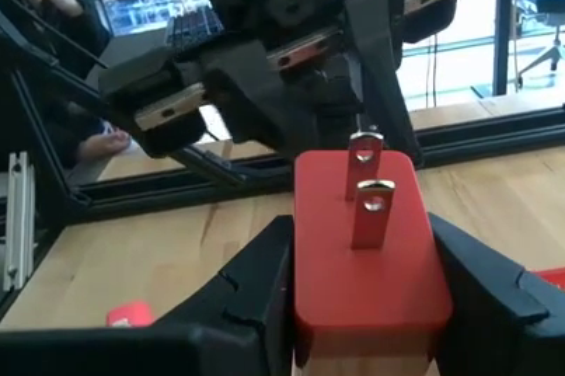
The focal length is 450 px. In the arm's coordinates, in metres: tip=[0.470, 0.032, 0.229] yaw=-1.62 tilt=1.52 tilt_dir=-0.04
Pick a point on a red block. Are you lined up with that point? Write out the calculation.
Red block: pixel (372, 291)
Where the gripper would land if lowered vertically: (362, 229)
Gap right in the picture: about 0.001 m
Gap up in the picture: about -0.031 m
Picture right, in the arm's axes = (cos(yaw), sin(yaw)) = (cos(-1.62), sin(-1.62)) = (-0.049, -0.999)
Picture up, in the arm's axes = (-sin(yaw), cos(yaw)) = (0.999, -0.049)
Move = gap right * picture right + gap up * picture up = 0.001 * (-0.049, -0.999) + (-0.031) * (0.999, -0.049) = (-0.031, 0.001) m
New position = tip + move = (0.470, 0.032) + (-0.031, 0.001) = (0.439, 0.033) m
Distance to move = sqrt((-0.031)^2 + 0.001^2) = 0.031 m
Lined up (within 0.02 m)? 0.031 >= 0.02, so no
